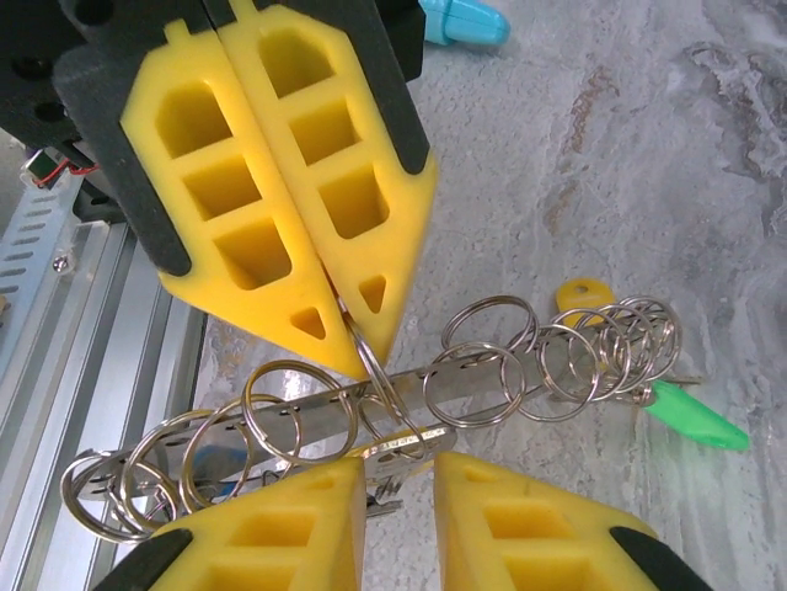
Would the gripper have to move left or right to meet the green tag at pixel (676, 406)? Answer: right
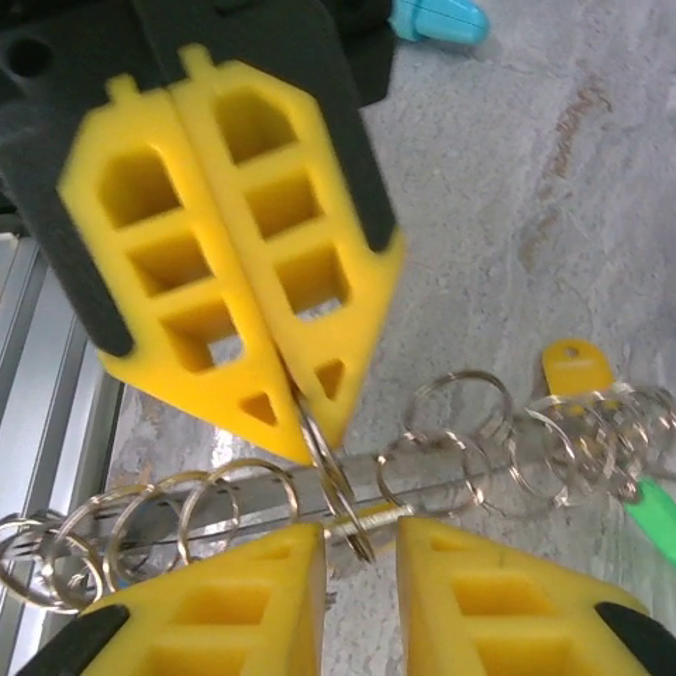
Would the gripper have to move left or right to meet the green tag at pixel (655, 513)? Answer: right
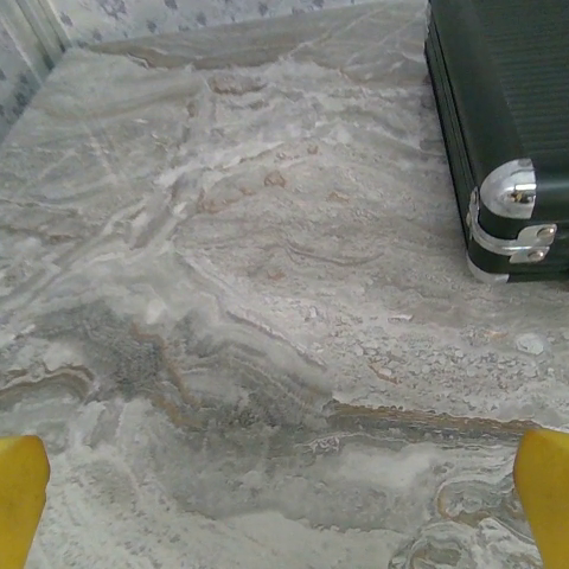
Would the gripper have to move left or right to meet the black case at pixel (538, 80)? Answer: right
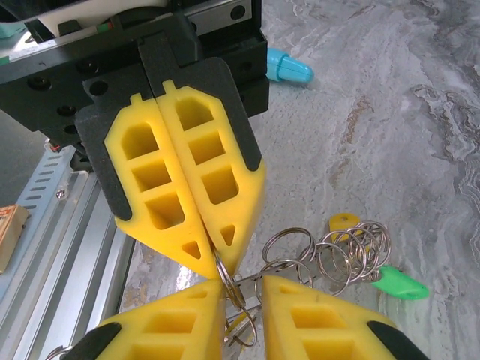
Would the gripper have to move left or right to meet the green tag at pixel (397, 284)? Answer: right
